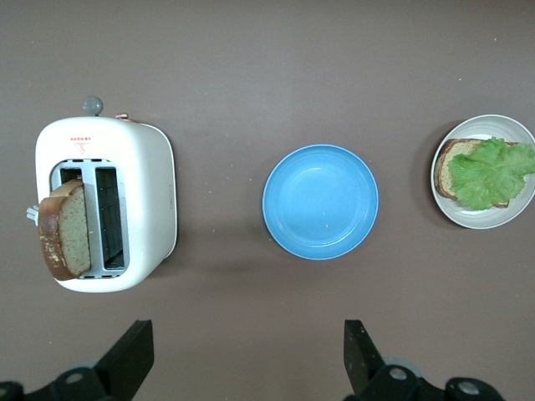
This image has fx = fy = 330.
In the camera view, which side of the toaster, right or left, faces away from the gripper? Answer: left
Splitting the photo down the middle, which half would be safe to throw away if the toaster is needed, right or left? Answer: right
